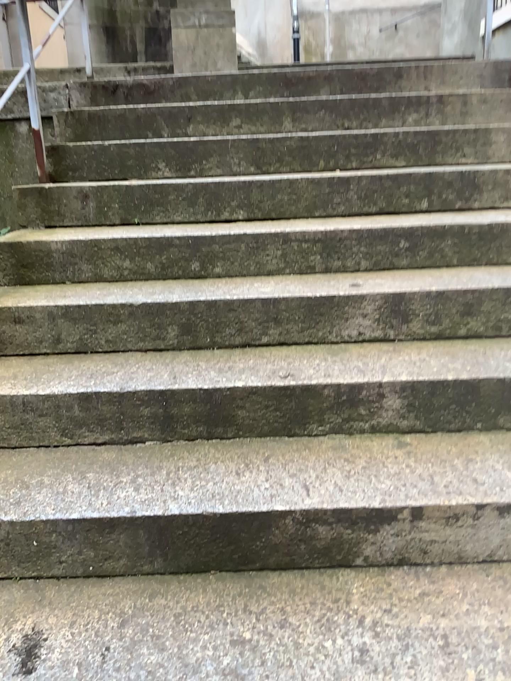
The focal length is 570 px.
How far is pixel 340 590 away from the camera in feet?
4.06

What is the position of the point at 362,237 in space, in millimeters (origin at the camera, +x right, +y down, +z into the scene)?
(416, -372, 2189)

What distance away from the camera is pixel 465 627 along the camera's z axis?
112 cm

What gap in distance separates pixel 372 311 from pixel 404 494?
0.67 m

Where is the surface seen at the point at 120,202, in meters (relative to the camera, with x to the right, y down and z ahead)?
(-0.56, -0.54, 2.35)

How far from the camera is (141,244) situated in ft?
6.85

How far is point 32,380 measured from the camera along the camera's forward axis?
1625 mm

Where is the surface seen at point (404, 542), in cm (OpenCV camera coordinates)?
(34, 48, 129)

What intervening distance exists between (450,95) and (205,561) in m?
2.50

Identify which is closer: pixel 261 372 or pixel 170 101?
pixel 261 372

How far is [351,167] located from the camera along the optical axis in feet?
8.31

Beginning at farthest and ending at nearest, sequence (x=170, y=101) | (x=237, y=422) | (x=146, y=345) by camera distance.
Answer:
(x=170, y=101) → (x=146, y=345) → (x=237, y=422)

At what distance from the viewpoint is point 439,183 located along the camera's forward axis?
241 cm

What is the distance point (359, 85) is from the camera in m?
2.90

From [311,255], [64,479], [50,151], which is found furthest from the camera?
[50,151]

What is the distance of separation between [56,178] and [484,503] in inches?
84.1

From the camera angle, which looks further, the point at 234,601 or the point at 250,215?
the point at 250,215

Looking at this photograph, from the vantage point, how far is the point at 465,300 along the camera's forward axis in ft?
5.92

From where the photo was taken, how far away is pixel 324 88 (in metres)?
2.88

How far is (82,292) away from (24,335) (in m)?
0.23

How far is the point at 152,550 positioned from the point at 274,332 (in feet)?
2.46

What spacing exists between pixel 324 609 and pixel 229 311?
0.91 meters

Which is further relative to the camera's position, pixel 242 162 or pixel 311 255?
pixel 242 162
